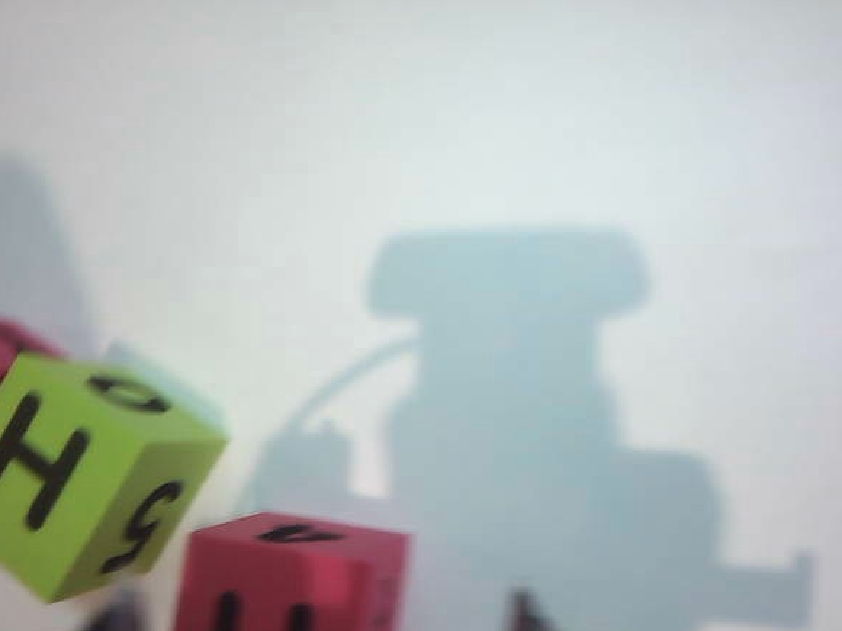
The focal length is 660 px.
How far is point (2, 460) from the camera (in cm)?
18.9
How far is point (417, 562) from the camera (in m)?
0.207
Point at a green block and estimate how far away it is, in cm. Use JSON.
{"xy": [82, 467], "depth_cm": 18.3}
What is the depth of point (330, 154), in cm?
22.7
